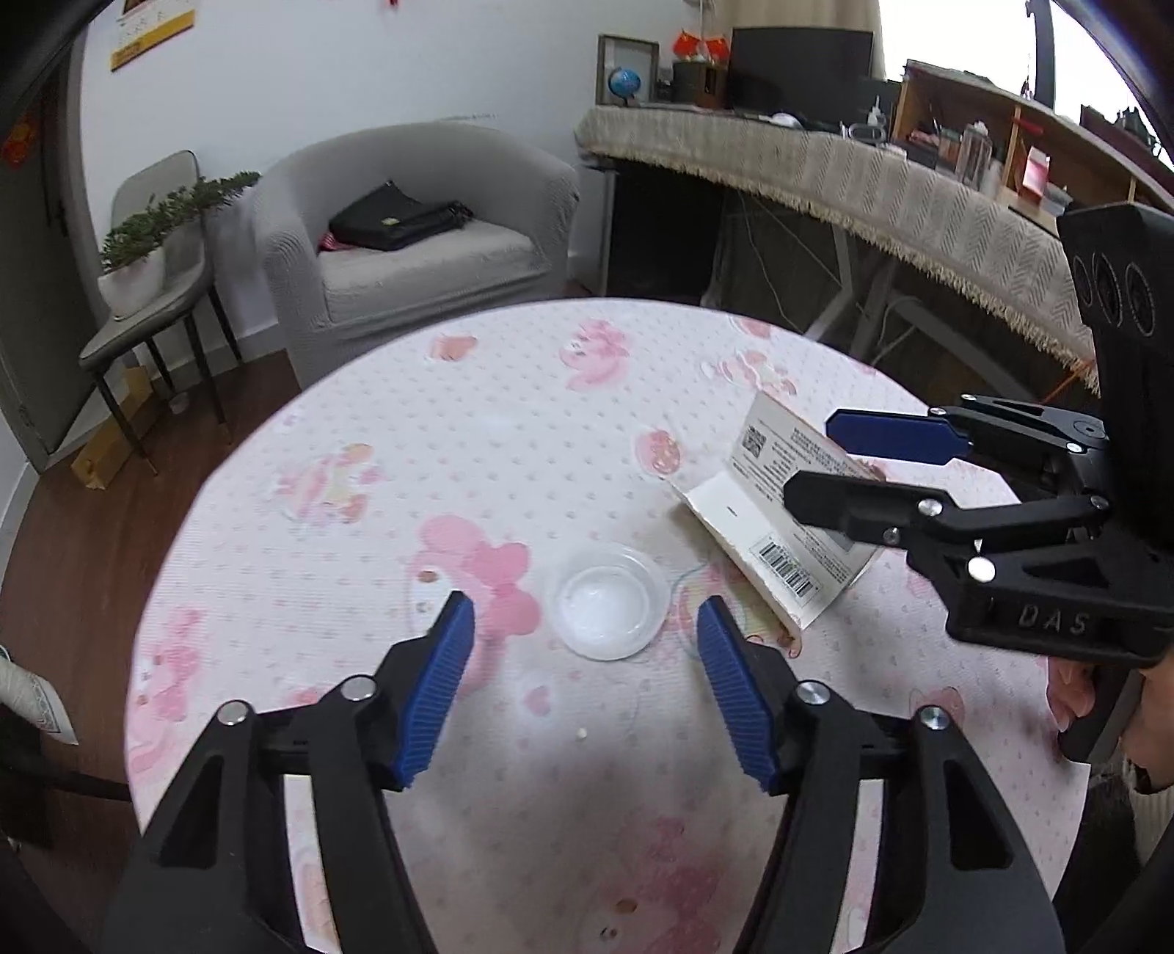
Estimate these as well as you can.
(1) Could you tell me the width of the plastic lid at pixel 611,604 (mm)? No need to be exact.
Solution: 39 mm
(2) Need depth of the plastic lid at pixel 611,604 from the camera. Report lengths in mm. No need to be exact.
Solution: 151 mm
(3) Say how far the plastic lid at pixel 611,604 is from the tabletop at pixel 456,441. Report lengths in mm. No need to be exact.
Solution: 105 mm
